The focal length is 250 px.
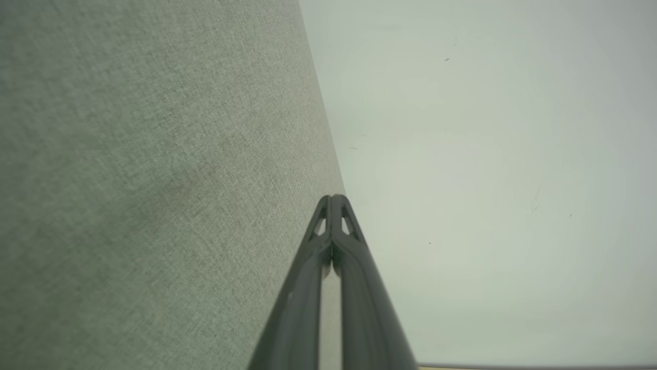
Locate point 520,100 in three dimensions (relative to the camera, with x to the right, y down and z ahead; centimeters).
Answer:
(30.4, -15.0, 37.6)

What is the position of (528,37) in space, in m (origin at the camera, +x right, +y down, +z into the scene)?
(0.297, -0.234, 0.346)

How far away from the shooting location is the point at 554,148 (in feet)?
1.284

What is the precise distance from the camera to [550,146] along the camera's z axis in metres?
0.391

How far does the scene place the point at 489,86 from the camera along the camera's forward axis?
1.241 ft

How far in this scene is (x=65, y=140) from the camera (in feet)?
0.284

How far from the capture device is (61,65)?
85 mm

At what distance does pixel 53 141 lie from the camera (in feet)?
0.274

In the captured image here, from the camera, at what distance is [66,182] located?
87mm

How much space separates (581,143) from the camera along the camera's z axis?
38.4cm

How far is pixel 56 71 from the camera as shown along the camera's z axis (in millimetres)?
84
